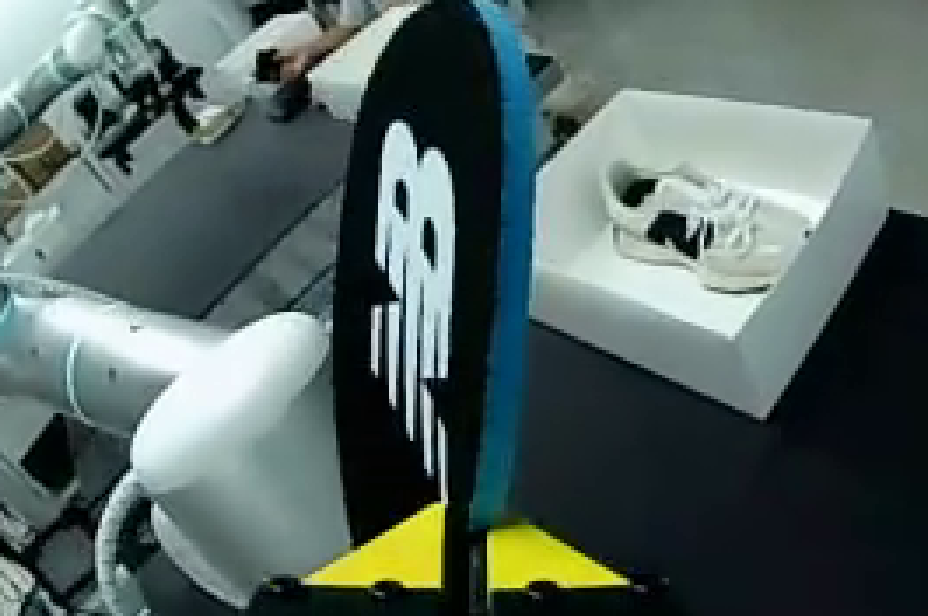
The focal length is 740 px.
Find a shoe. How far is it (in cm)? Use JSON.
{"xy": [691, 218], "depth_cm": 82.3}
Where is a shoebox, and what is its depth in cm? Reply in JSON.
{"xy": [733, 348], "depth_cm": 60.4}
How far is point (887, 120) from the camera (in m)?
2.000
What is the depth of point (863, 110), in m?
2.088
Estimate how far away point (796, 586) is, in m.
0.534
